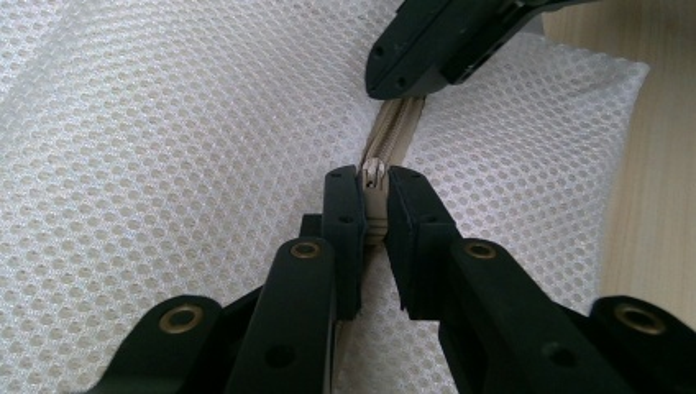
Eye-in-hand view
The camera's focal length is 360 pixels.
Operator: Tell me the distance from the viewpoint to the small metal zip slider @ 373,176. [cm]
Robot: It's 10.5 centimetres away.
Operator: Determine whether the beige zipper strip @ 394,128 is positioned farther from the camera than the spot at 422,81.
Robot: Yes.
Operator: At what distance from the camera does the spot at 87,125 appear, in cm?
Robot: 11.3 centimetres or so.
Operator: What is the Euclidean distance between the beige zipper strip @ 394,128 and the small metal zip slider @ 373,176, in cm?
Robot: Somewhere around 2.8 centimetres.
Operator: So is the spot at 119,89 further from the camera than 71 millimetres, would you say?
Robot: Yes.
